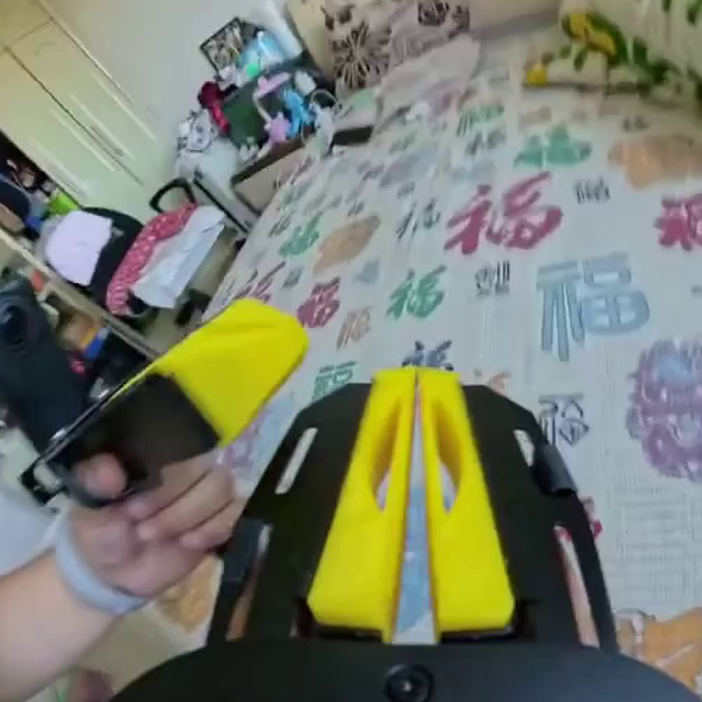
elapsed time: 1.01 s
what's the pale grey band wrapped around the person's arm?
a wristband
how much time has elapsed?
1.01 s have elapsed.
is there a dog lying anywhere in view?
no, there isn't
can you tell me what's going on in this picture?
a black gripper with yellow fingers is held over a bed with a cover of colorful chinese characters, while a hand on the left holds another yellow and black device in a cluttered bedroom.
Tell me the distance between the spot at (124, 136) and the bed at (583, 261).
257.0 centimetres.
